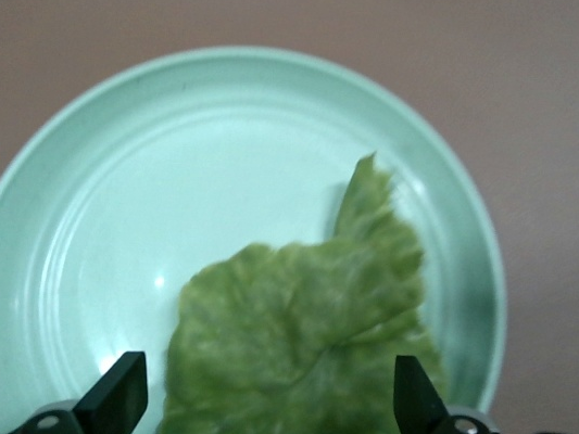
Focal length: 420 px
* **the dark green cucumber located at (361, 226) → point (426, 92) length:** No dark green cucumber visible
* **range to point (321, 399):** 0.157 m
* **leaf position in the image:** (300, 358)
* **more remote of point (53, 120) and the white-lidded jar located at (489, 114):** No white-lidded jar in view
